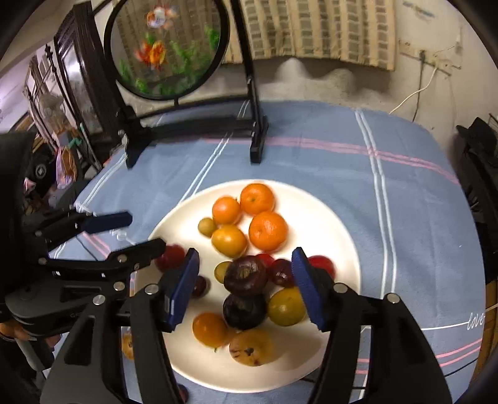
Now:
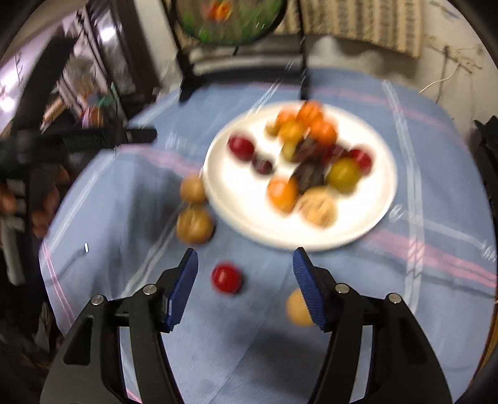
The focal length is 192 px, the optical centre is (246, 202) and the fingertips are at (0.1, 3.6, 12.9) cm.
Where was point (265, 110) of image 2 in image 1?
[202, 196]
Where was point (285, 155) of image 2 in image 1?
[218, 277]
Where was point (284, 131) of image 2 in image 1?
[217, 238]
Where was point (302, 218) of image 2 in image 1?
[235, 359]
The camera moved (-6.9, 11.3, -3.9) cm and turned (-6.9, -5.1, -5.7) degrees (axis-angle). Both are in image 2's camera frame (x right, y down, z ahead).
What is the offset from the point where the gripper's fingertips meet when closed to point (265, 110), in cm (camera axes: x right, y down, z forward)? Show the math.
Same point in image 1: (202, 196)
Lens distortion: too large to triangulate
Estimated depth: about 30.1 cm
Right of the camera: about 3.2 cm
Down from the camera: about -15.9 cm
From the fingertips = (right, down, depth) - fingertips = (3.2, -15.9, 30.1) - (0.1, 3.6, 12.9) = (3.1, -19.5, 17.2) cm
Between the fingers? no
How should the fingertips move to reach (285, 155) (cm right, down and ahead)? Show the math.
Same point in image 1: (218, 277)
Lens distortion: small
Corrected for the turn = (218, 277) rotated by (6.9, 5.1, 5.7) degrees = (230, 249)
Parallax in y = 249 - 155 = 94 px
Pixels from centre = 249 - 202 = 47 px
Depth = (focal length * move down - pixels from centre * move ahead) / parallax = (192 * 11.3 - 47 * (-3.9)) / 94 = (2169.6 - (-183.3)) / 94 = 2352.9 / 94 = 25.0 cm
Right of the camera: about 5.3 cm
Down from the camera: about -6.4 cm
From the fingertips = (right, down, depth) - fingertips = (5.3, -6.4, 25.0) - (0.1, 3.6, 12.9) = (5.2, -10.0, 12.1) cm
Between the fingers? no
